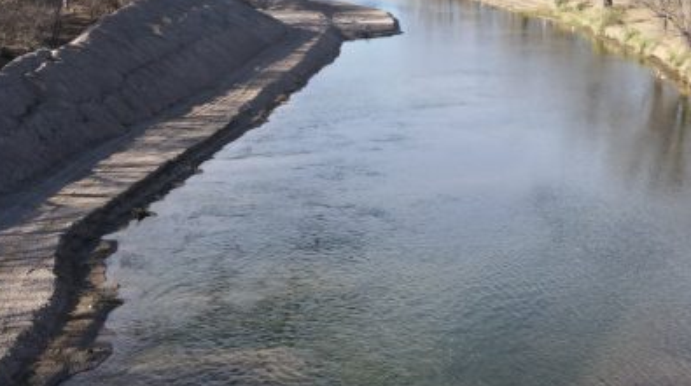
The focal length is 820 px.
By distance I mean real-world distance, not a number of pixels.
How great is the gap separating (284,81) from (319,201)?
20610 mm

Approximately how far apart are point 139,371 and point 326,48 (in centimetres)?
4459

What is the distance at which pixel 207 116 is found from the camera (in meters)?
40.9

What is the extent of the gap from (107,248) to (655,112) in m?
30.7

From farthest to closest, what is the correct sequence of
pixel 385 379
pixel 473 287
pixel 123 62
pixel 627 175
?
pixel 123 62, pixel 627 175, pixel 473 287, pixel 385 379

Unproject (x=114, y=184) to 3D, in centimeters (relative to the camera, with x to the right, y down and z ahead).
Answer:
(-849, -36, 3077)

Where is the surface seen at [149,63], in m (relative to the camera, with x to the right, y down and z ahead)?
(-10.45, -6.94, 43.96)

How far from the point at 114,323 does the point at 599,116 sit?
29.5 metres

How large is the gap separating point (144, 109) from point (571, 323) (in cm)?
2513

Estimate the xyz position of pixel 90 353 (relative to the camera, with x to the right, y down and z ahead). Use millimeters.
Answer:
(-6224, 3896, 20766)

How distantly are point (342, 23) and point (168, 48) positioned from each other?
28169 mm

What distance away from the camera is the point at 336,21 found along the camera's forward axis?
2876 inches

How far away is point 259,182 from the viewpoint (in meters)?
32.7

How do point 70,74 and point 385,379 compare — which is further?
point 70,74

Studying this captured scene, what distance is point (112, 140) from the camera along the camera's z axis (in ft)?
117

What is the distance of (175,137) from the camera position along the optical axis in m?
37.0

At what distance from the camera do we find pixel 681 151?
37567mm

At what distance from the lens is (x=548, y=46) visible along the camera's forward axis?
63634 millimetres

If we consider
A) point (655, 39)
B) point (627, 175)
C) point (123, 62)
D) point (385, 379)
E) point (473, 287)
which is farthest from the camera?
point (655, 39)

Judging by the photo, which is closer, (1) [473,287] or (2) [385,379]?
(2) [385,379]

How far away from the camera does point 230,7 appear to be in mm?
60523

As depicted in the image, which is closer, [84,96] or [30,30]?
[84,96]

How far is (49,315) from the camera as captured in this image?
2188cm
